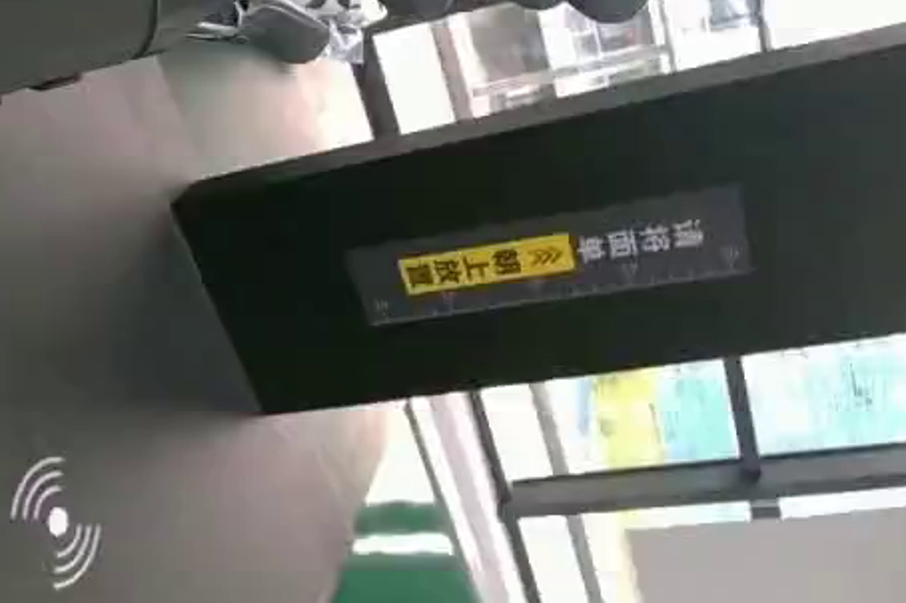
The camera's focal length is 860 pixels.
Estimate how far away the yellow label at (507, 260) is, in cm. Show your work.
Real size ~ 9.6 cm
Opposite edges: (401, 277), (573, 251)
Size in the image = sqrt((573 - 401)**2 + (277 - 251)**2) = 174 px
Distance = focal length * real size / size in the image = 860 * 9.6 / 174 = 47.4 cm
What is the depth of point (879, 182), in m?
0.399
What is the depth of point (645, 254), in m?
0.440
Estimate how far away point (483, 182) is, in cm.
44.6
